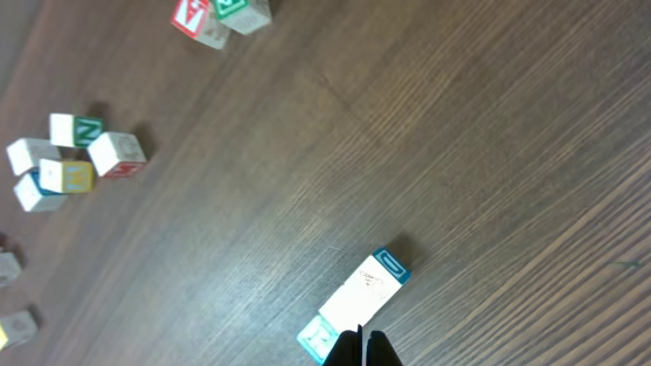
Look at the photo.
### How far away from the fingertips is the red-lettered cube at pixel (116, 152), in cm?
33.4

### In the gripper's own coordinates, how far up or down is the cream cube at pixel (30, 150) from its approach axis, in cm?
3.0 down

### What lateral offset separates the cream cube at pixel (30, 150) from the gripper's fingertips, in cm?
33.4 left

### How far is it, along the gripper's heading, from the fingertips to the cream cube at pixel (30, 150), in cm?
29.1

